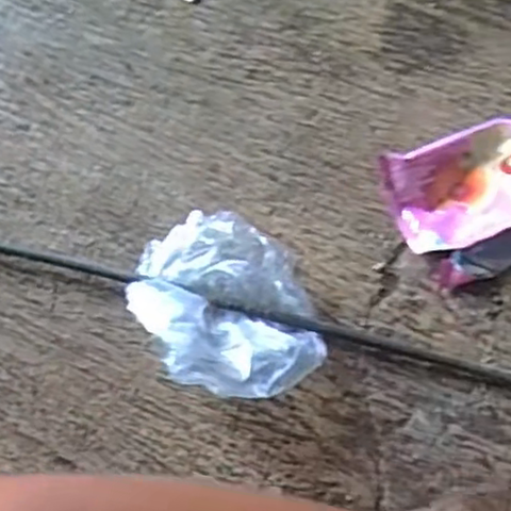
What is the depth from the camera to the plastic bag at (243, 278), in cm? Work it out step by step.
Edge pixels: (174, 226), (276, 396)
Actual size parallel to the image plane ≈ 17.5 cm
Apparent size = sqrt((276 - 174)^2 + (396 - 226)^2) = 198 px
Focal length ≈ 730 px
Depth = focal length * actual size / apparent size = 730 * 17.5 / 198 = 64.5 cm
